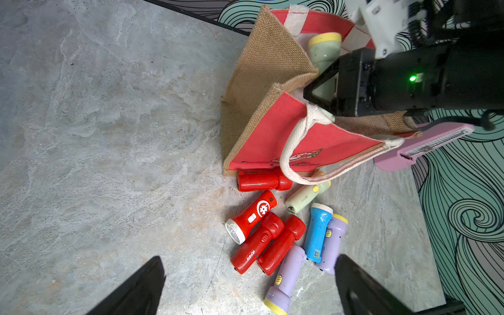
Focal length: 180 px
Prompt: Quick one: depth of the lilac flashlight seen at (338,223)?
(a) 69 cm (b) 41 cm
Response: b

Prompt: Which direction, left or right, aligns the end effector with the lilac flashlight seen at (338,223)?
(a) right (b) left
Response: a

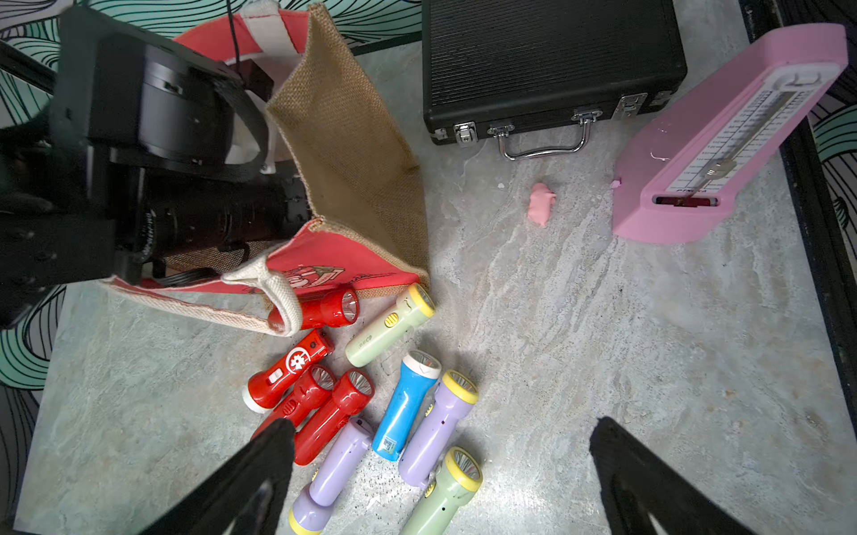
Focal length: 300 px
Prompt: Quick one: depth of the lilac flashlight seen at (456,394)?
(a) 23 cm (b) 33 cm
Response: b

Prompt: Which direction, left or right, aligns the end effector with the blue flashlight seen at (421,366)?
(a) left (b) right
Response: a

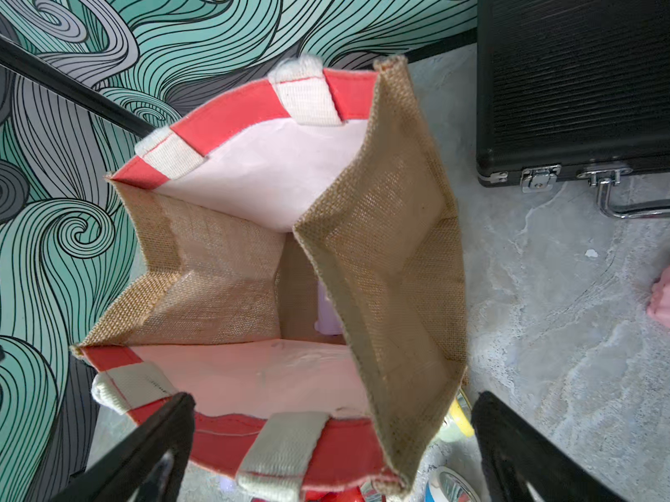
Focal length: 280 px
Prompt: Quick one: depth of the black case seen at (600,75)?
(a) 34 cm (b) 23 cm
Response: b

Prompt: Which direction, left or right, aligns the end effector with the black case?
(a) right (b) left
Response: a

